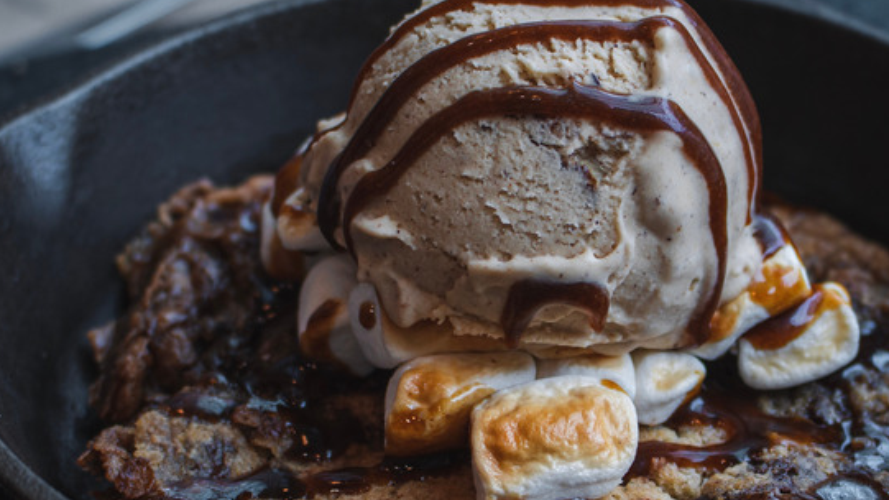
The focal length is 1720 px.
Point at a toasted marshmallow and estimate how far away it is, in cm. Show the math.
Pixel: (549, 446)
Edge pixels: (475, 477), (635, 407)
Apparent span = √((635 − 475)² + (477 − 407)²) = 175 px
True span ≈ 2.7 cm
Depth = focal length × true span ÷ apparent span = 1720 × 2.7 ÷ 175 = 26.5 cm
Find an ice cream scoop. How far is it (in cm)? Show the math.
Pixel: (538, 170)
Edge pixels: (278, 212), (758, 134)
Apparent span = √((758 − 278)² + (212 − 134)²) = 486 px
True span ≈ 7.7 cm
Depth = focal length × true span ÷ apparent span = 1720 × 7.7 ÷ 486 = 27.3 cm
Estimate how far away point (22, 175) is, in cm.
29.9
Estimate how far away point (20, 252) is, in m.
0.298
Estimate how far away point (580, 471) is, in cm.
26.1
